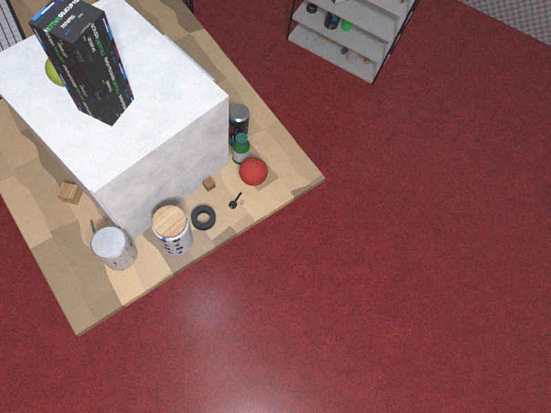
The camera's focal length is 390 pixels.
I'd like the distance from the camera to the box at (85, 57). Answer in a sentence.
The range from the camera to the box at (85, 57) is 56.3 cm.
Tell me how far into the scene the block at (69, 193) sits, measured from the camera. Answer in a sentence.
Relative to the camera, the block at (69, 193) sits at a depth of 91.3 cm.
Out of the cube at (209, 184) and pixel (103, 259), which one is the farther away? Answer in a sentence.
Between the cube at (209, 184) and pixel (103, 259), the greater distance from the camera belongs to the cube at (209, 184).
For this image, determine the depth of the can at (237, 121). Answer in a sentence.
The distance from the camera to the can at (237, 121) is 93.3 cm.
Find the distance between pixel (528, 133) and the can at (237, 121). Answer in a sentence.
A straight line from pixel (528, 133) to the can at (237, 121) would be 210.3 cm long.
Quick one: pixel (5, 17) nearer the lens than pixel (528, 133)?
yes
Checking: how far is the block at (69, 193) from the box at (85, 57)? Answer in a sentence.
The Euclidean distance from the block at (69, 193) to the box at (85, 57) measures 44.8 cm.
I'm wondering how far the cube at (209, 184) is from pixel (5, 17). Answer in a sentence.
Measured in 3D, the distance from pixel (5, 17) to the cube at (209, 184) is 78.7 cm.
